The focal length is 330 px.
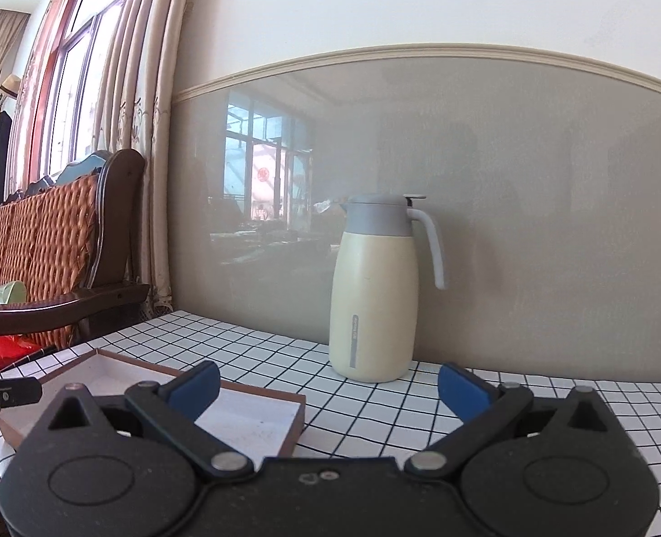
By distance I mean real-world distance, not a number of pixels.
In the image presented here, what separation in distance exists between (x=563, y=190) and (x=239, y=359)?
24.44 inches

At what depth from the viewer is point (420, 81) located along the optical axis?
0.526 m

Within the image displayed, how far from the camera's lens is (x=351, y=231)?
1.592ft

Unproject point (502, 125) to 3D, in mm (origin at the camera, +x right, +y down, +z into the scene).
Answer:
(290, -245, 483)

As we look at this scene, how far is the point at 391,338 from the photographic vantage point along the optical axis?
1.545ft

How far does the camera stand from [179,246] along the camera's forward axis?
80.1cm

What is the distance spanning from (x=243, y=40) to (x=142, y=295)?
67.6 centimetres

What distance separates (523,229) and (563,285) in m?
0.120

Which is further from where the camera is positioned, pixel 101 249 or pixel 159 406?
pixel 101 249

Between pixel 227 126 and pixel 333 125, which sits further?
pixel 227 126

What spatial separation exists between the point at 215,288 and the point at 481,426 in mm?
764

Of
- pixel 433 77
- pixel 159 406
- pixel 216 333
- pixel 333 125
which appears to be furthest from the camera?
pixel 216 333

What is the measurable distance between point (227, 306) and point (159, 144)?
1.466 feet

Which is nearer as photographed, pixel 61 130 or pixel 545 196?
pixel 545 196

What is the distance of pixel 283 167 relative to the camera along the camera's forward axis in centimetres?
65.7

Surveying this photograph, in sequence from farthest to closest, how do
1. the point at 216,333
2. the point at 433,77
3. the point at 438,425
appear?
1. the point at 216,333
2. the point at 433,77
3. the point at 438,425

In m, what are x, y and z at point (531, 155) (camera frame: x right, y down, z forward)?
(0.335, -0.193, 0.470)

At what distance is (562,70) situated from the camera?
1.361 ft

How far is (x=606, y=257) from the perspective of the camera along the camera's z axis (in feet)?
1.421

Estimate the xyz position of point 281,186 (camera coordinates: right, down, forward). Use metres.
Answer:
(-0.098, -0.166, 0.664)

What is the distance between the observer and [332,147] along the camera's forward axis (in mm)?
611

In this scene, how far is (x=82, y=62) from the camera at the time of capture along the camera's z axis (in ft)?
3.763
